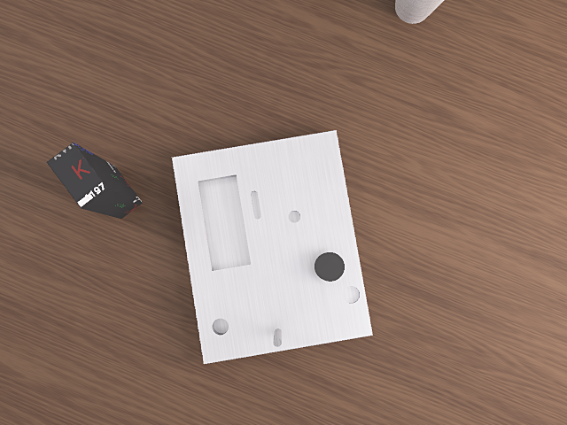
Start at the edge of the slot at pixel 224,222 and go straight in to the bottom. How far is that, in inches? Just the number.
0.4
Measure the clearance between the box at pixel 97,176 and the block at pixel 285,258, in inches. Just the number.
1.5
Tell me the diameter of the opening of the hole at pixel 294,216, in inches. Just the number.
0.4
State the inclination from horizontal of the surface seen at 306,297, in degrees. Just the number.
0
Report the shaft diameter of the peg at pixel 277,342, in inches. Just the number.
0.3
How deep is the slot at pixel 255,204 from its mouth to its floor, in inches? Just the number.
0.2
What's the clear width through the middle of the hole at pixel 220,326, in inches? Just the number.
0.6
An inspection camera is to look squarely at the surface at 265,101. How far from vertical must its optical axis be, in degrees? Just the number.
0
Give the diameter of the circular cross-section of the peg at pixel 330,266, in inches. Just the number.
1.0
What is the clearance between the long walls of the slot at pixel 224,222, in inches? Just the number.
1.4
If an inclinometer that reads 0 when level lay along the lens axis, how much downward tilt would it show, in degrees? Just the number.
85
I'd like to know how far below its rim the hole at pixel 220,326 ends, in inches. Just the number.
0.5
